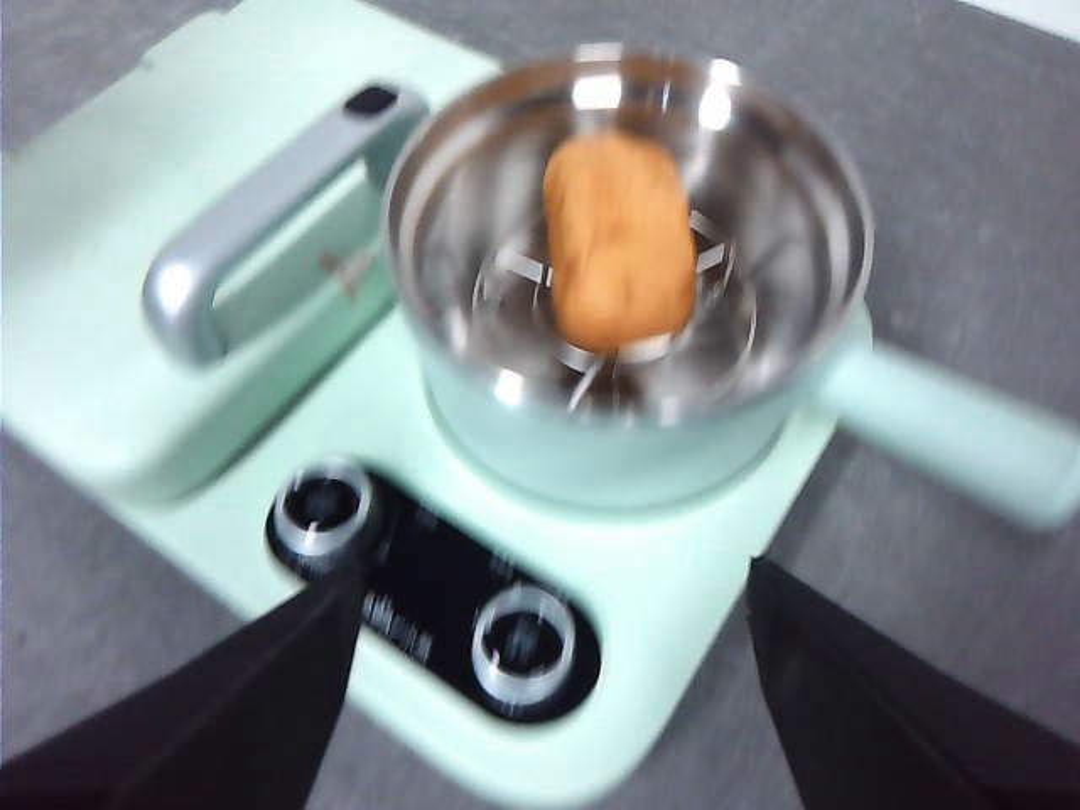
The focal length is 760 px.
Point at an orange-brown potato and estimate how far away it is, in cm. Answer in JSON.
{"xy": [616, 206], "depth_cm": 25.1}
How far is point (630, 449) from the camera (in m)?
0.23
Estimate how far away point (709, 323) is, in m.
0.29
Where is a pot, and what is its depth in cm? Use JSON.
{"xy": [647, 426], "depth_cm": 21.6}
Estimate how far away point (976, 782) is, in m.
0.07
